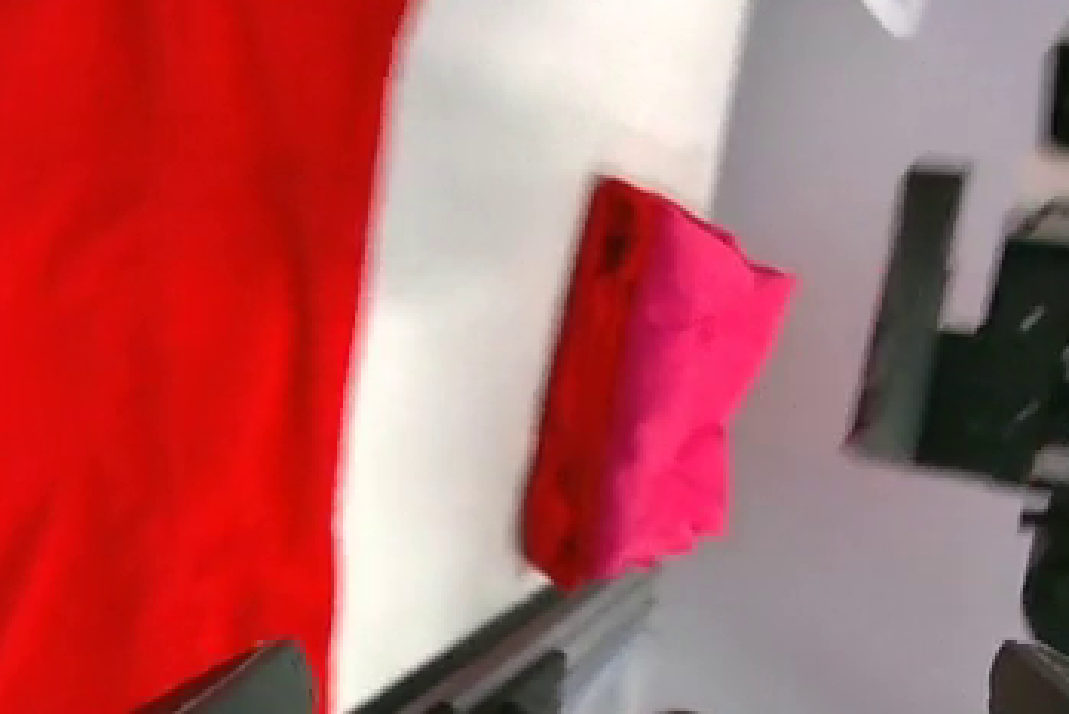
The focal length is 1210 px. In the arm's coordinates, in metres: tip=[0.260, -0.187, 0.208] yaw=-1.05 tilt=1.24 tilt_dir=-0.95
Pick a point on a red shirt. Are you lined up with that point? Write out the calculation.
Red shirt: pixel (71, 262)
Where the gripper would land if lowered vertically: left of the picture
Error right in the picture ~ 0.100 m
Error up in the picture ~ -0.041 m
Picture right, in the arm's axes = (cos(yaw), sin(yaw)) = (cos(-1.05), sin(-1.05)) = (0.498, -0.867)
Picture up, in the arm's axes = (-sin(yaw), cos(yaw)) = (0.867, 0.498)
Move = error right * picture right + error up * picture up = 0.100 * (0.498, -0.867) + (-0.041) * (0.867, 0.498) = (0.014, -0.107) m
Target = tip + move = (0.260, -0.187) + (0.014, -0.107) = (0.274, -0.294) m
Length of the move = sqrt(0.014**2 + (-0.107)**2) = 0.108 m
Lined up (within 0.02 m)? 0.108 >= 0.02, so no
